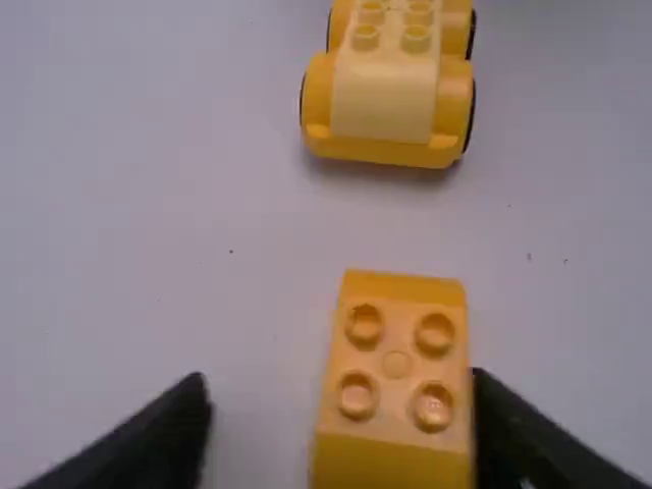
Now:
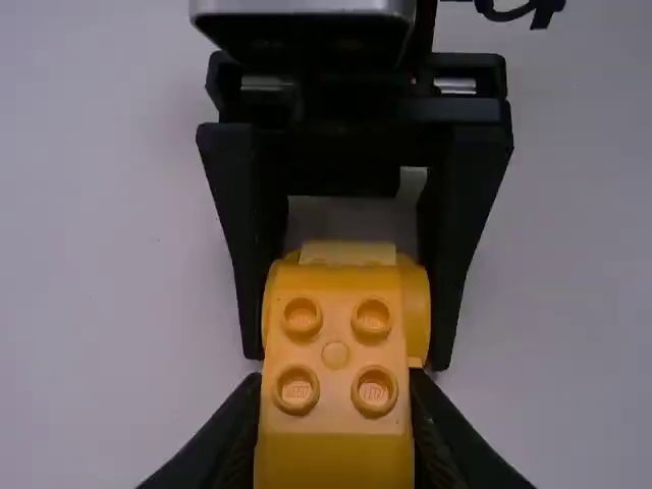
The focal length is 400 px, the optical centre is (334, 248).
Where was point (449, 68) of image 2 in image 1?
moved
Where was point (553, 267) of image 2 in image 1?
[609, 44]
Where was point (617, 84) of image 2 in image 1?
out of view
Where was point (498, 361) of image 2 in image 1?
[551, 96]
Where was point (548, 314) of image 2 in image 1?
[601, 71]
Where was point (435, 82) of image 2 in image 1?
out of view
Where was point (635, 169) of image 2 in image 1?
out of view
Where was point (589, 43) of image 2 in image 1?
out of view
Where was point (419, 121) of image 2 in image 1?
out of view
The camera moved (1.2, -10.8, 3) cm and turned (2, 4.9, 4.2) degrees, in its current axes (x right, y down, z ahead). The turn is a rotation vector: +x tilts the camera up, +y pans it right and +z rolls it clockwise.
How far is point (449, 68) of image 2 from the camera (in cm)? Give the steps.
Same point in image 1: it moved, so can't triangulate
Depth by eye: about 12.9 cm
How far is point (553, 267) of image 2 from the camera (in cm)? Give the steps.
Same point in image 1: (609, 44)
Lens distortion: small
With the camera's turn undone = (609, 44) rotated by (-2, -4.9, -4.2) degrees = (543, 54)
Disparity in y = 54 - 267 = -213 px
Pixels from centre = 54 - 248 = -194 px
Depth = (focal length * move down - pixels from centre * move ahead) / disparity = (400 * (-10.8) - (-194) * 3) / (-213) = (-4320 - (-582)) / (-213) = -3738 / (-213) = 17.5 cm
